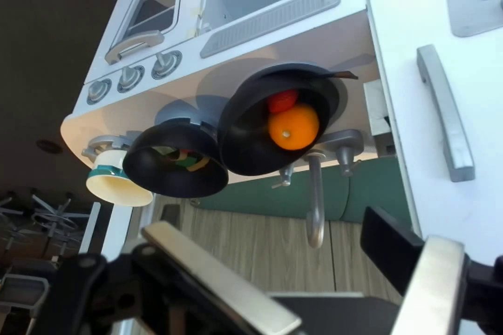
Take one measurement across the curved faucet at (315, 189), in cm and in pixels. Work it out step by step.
Physical span ≈ 15.0 cm
Edges: (315, 155), (315, 247)
Apparent span = 247 − 155 = 92 px
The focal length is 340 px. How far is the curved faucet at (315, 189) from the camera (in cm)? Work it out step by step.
Distance = focal length × physical span / apparent span = 340 × 15.0 / 92 = 55.4 cm
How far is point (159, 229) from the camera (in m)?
0.122
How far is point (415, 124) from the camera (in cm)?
28.2
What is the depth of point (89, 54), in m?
1.988
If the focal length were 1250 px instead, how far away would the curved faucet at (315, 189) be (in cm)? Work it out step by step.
Distance = focal length × physical span / apparent span = 1250 × 15.0 / 92 = 203.8 cm
